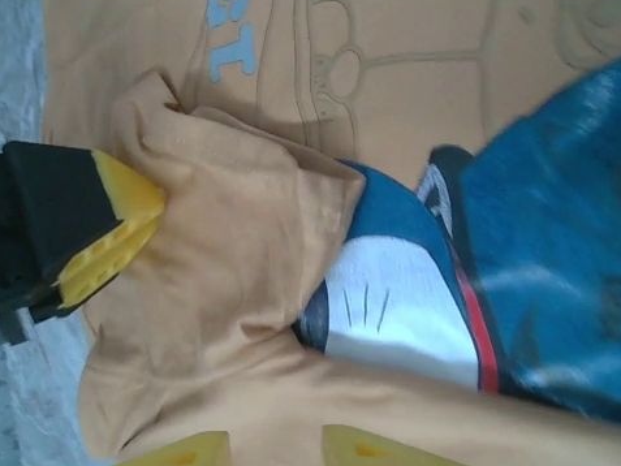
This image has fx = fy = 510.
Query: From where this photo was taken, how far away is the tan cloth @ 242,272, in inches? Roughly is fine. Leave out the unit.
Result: 8
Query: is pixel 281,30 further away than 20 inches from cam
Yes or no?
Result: no
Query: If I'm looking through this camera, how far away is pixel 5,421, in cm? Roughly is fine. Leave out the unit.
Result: 55
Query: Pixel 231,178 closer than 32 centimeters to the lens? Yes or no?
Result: yes
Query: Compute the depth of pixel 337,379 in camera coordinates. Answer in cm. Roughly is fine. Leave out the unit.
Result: 19
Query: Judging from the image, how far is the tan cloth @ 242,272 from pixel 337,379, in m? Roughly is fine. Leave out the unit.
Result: 0.06
